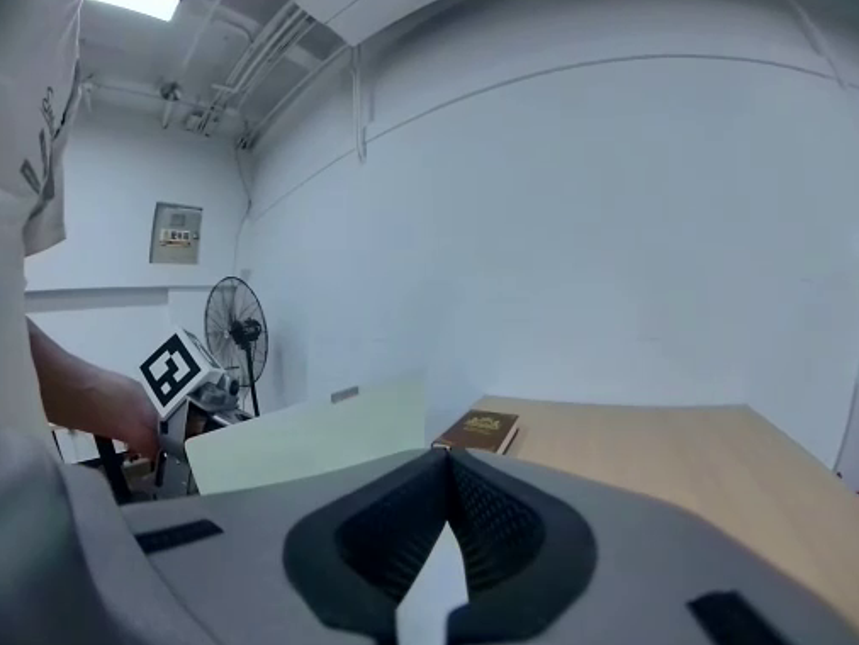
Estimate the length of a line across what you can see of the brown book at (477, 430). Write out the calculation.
Real size ≈ 17.1 cm
Endpoints: (448, 428), (514, 433)
Size in the image = √((514 - 448)² + (433 - 428)²) = 66 px
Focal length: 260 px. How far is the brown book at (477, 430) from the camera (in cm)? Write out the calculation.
Depth = focal length · real size / size in the image = 260 · 17.1 / 66 = 67.4 cm
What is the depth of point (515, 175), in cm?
92.1
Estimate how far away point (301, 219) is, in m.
1.598
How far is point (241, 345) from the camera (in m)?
1.502
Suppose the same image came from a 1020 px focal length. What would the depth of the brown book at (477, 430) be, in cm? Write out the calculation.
Depth = focal length · real size / size in the image = 1020 · 17.1 / 66 = 264.3 cm
